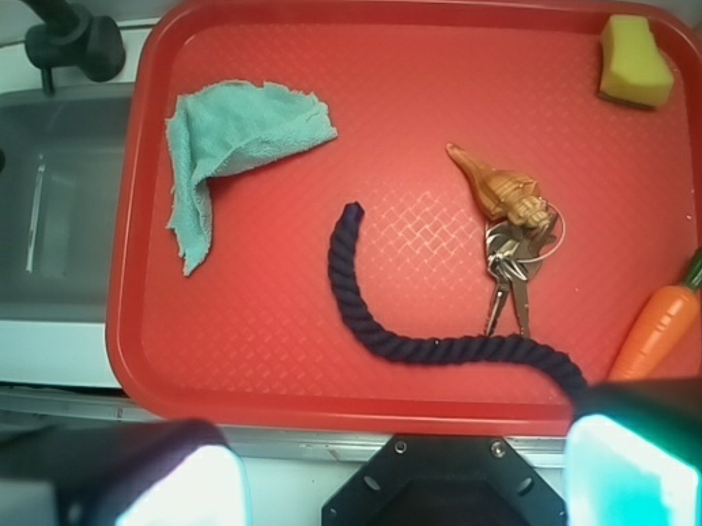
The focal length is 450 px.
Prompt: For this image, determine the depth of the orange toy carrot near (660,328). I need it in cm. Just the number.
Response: 28.0

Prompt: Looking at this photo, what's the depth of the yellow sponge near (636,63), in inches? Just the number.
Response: 11.4

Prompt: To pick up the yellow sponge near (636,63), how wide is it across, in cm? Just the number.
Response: 4.2

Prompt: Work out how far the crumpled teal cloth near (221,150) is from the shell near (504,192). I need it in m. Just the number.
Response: 0.187

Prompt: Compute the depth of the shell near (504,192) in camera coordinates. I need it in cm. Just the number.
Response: 27.0

